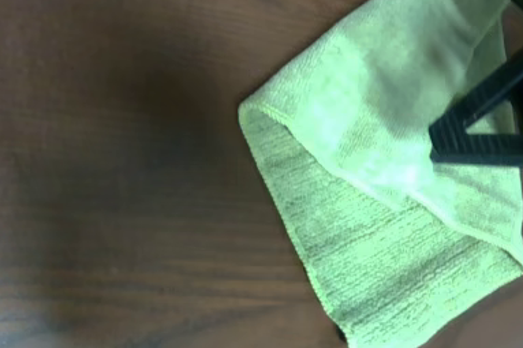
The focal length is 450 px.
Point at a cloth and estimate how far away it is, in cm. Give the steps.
Location: (404, 223)
Edge pixels: (350, 14), (479, 299)
Size in the image = sqrt((479 - 350)^2 + (299 - 14)^2) = 313 px
Actual size: about 20.6 cm
Distance = focal length * actual size / size in the image = 450 * 20.6 / 313 = 29.6 cm
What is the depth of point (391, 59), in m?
0.289
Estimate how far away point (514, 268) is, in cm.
31.1
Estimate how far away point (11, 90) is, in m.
0.207
